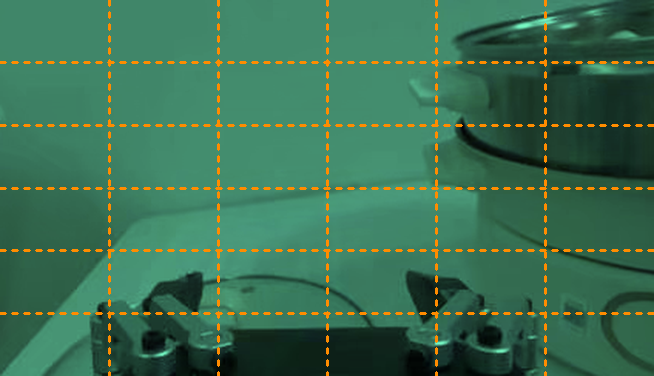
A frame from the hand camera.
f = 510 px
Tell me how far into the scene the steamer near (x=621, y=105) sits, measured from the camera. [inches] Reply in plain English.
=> The scene depth at the steamer near (x=621, y=105) is 10.6 in.
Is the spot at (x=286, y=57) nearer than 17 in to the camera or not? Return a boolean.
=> False
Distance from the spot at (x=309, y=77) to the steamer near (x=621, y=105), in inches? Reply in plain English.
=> A string stretched from the steamer near (x=621, y=105) to the spot at (x=309, y=77) would measure 19.0 in.
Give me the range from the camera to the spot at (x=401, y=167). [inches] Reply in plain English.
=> Relative to the camera, the spot at (x=401, y=167) sits at a depth of 29.4 in.
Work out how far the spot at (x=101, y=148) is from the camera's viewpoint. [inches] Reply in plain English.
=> Relative to the camera, the spot at (x=101, y=148) sits at a depth of 28.8 in.
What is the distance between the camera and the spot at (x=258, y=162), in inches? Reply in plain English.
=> From the viewpoint of this photo, the spot at (x=258, y=162) is 29.2 in away.
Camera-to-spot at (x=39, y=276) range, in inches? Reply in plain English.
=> By my estimate, the spot at (x=39, y=276) is 31.4 in from the camera.
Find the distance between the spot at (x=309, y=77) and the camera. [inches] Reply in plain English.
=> The distance from the camera to the spot at (x=309, y=77) is 27.7 in.
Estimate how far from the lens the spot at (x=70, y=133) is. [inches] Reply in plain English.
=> From the lens, the spot at (x=70, y=133) is about 28.4 in away.
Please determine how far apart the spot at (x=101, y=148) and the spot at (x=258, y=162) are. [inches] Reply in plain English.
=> Going straight from the spot at (x=101, y=148) to the spot at (x=258, y=162) covers 9.4 in.
